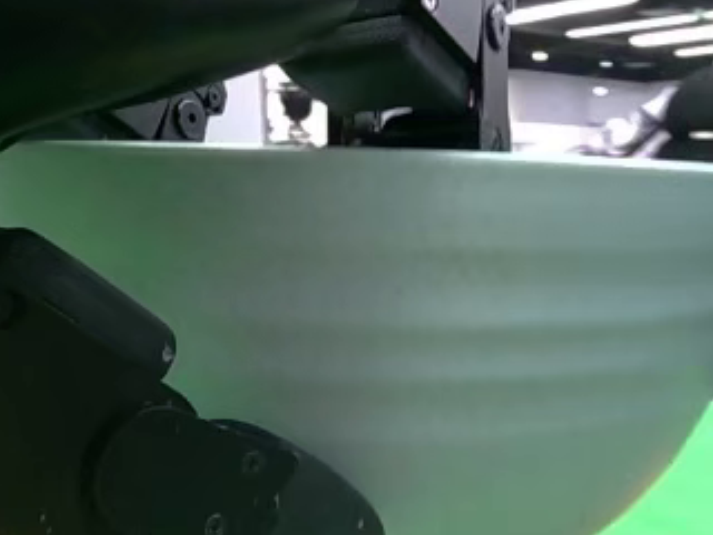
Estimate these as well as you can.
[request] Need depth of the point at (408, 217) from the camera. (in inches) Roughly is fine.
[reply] 4
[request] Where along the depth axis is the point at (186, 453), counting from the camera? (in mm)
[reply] 88
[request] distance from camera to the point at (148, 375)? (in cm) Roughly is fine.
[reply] 8
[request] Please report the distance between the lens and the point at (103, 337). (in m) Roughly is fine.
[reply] 0.08
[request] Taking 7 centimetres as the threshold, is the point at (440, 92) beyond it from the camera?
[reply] Yes.
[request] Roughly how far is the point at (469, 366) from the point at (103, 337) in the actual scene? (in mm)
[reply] 49
